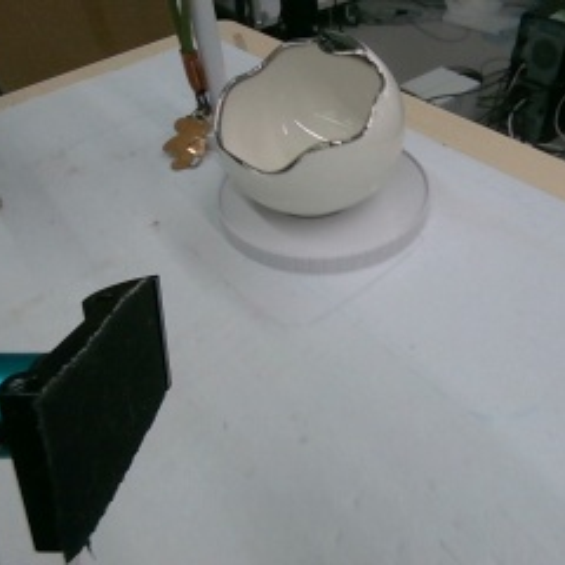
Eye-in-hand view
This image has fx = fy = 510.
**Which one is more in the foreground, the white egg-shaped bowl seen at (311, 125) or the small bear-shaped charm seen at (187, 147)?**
Should be the white egg-shaped bowl.

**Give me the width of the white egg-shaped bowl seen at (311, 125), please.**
12.6 centimetres wide.

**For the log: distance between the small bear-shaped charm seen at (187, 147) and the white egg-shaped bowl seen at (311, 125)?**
Roughly 13.0 centimetres.

